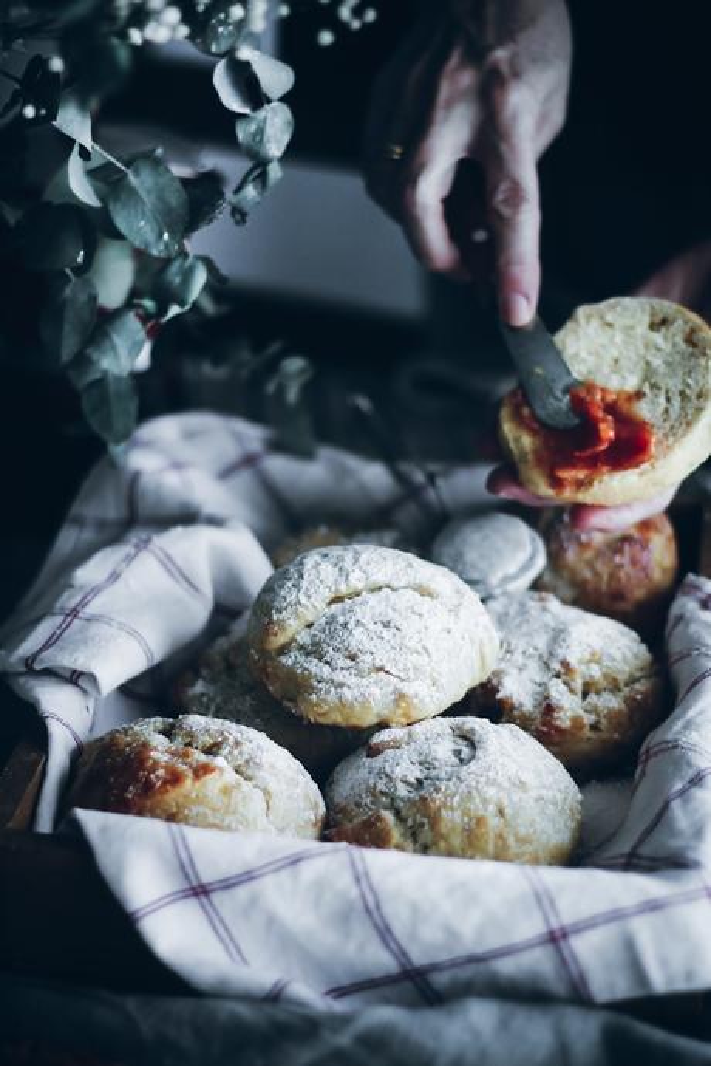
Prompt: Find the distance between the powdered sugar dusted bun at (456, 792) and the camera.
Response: 0.620 meters

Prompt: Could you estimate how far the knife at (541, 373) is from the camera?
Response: 0.739 meters

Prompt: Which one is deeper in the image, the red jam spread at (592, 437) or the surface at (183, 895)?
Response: the red jam spread at (592, 437)

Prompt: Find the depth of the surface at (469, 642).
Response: 0.671 meters

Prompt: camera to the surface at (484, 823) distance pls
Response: 0.615 meters

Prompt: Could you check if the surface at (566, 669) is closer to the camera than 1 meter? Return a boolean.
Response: true

